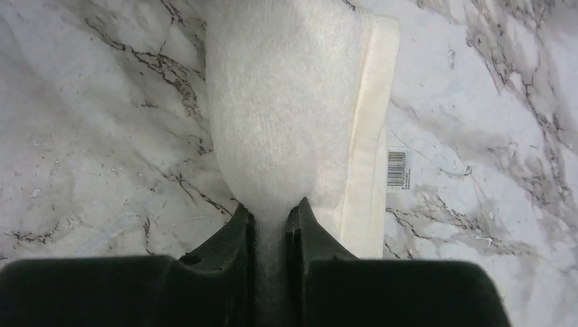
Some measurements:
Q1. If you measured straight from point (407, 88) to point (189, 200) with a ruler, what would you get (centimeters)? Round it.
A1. roughly 15 centimeters

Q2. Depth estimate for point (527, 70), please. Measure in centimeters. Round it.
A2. roughly 22 centimeters

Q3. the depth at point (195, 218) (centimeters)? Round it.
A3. roughly 16 centimeters

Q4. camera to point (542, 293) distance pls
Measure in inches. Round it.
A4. roughly 9 inches

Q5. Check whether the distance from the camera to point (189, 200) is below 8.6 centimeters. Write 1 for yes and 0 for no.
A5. 0

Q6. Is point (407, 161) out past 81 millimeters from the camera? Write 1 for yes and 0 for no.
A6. 1

